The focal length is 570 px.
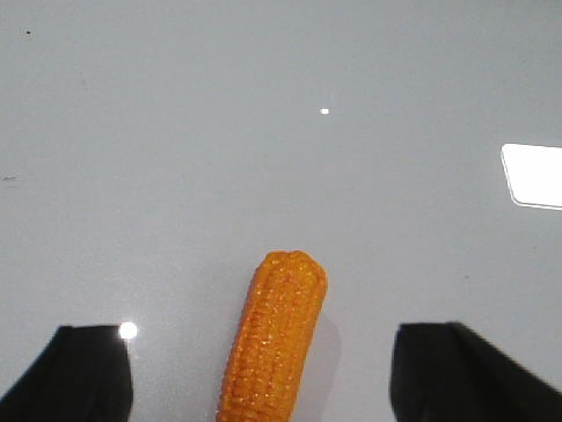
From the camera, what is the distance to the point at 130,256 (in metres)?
0.40

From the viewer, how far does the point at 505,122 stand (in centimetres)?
52.4

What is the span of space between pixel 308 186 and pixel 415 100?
0.16 meters

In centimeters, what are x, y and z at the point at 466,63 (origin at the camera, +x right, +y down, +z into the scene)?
(18.4, -14.7, 58.6)

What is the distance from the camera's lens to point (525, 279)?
1.330 ft

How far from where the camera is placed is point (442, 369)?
0.324 ft

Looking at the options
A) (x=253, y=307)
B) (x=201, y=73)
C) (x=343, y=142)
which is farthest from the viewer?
(x=201, y=73)

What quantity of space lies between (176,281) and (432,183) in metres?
0.22

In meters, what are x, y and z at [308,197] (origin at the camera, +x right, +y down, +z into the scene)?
(0.022, -0.010, 0.446)

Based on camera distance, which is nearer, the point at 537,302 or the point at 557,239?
the point at 537,302

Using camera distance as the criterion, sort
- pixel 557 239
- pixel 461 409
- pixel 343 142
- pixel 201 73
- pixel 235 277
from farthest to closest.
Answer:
pixel 201 73, pixel 343 142, pixel 557 239, pixel 235 277, pixel 461 409

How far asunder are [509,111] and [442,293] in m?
0.23

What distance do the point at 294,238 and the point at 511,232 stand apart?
0.527ft

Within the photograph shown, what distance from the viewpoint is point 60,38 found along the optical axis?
0.58 m

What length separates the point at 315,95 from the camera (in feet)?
1.76

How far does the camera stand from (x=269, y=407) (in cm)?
29.2

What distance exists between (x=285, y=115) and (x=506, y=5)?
0.33 meters

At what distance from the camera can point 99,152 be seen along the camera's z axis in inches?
18.35

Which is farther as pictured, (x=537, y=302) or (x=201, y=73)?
(x=201, y=73)

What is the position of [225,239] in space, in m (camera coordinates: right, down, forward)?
(-0.040, 0.021, 0.412)

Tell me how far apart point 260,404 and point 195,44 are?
15.92 inches

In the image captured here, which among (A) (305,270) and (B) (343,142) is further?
(B) (343,142)

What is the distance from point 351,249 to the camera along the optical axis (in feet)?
1.35
